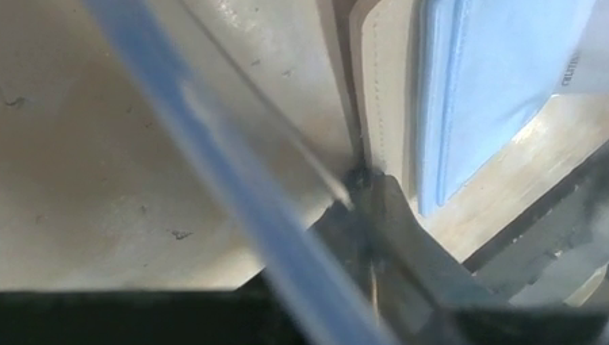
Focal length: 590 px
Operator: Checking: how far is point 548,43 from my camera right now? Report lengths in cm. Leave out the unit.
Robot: 15.6
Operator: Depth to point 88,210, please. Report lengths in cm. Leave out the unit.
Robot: 10.0
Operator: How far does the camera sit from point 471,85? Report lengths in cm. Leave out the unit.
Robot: 14.8
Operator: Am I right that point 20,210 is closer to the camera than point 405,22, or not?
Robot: yep
